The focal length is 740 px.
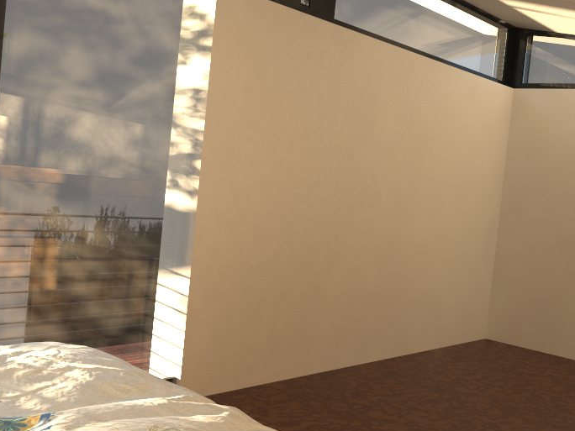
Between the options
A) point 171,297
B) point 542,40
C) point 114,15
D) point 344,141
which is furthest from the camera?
point 542,40

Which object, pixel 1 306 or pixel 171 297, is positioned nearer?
pixel 1 306

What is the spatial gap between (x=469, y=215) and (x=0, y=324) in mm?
3413

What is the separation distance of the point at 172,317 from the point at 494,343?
2.97m

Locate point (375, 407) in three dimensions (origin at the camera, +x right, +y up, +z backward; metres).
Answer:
(0.44, -0.97, -3.74)

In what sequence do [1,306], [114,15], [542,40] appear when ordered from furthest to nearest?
[542,40] → [114,15] → [1,306]

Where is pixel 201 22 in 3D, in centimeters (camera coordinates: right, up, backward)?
(-39, 89, -350)

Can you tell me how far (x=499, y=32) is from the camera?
219 inches

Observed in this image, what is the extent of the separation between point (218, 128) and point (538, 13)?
261cm

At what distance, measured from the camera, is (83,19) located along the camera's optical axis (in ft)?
10.1

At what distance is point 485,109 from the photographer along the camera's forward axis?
17.6 ft

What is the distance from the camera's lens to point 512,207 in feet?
18.4

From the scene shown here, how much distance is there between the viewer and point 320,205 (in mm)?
4171

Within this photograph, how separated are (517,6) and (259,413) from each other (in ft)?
10.4

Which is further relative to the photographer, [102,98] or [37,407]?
[102,98]

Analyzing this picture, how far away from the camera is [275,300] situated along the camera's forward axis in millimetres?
3997

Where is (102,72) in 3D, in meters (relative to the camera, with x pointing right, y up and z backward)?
(-0.76, 0.59, -3.17)

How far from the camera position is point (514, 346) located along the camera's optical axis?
5.52 meters

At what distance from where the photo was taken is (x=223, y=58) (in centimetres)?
357

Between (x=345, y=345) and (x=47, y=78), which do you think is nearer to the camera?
(x=47, y=78)

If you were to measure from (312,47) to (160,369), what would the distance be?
5.98 feet

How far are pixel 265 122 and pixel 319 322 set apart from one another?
1221mm

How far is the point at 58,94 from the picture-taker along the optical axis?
10.00ft
